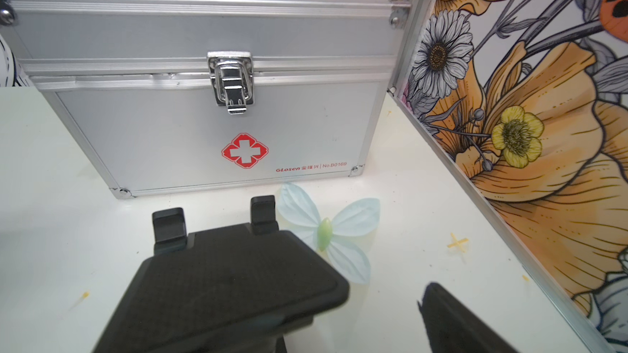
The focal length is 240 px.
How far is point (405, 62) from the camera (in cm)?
47.1
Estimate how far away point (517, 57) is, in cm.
27.3
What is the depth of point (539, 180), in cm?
26.2
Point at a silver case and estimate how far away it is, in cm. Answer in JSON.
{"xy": [112, 31], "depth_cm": 14.5}
